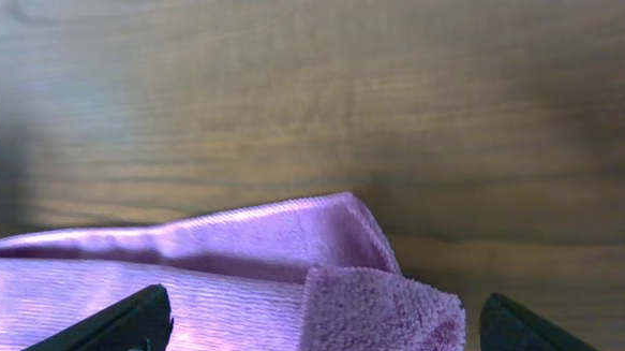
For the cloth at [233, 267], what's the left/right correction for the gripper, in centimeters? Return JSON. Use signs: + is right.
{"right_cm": -4.8}
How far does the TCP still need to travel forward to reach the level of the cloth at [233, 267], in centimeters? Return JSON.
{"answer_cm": 7.8}
